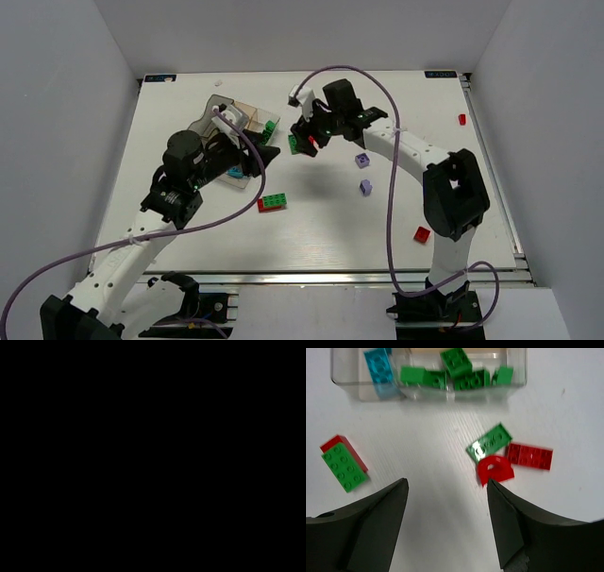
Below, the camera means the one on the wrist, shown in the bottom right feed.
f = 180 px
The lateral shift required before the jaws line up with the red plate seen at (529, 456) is 4 in right.
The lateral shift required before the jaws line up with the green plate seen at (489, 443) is 2 in right.
